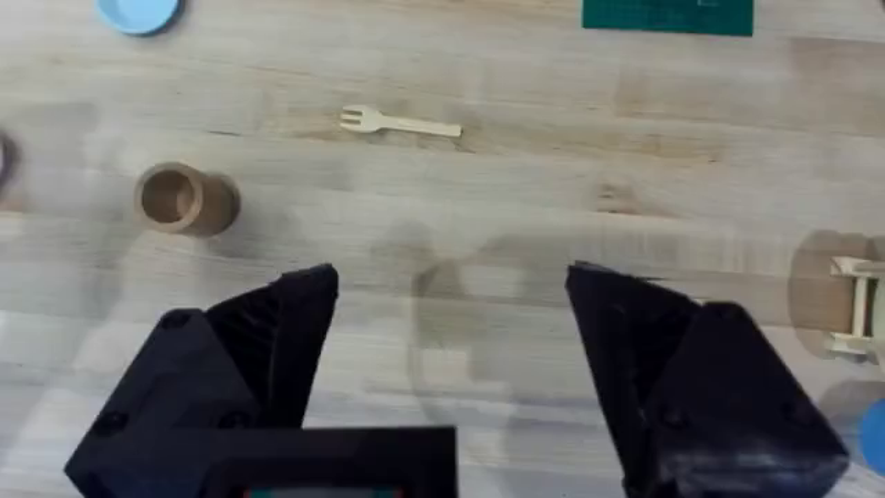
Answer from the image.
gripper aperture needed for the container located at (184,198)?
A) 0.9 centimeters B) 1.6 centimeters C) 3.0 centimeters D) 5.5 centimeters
D
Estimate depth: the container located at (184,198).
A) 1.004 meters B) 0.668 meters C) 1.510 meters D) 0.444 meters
D
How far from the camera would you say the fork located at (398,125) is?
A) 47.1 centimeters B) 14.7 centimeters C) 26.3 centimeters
A
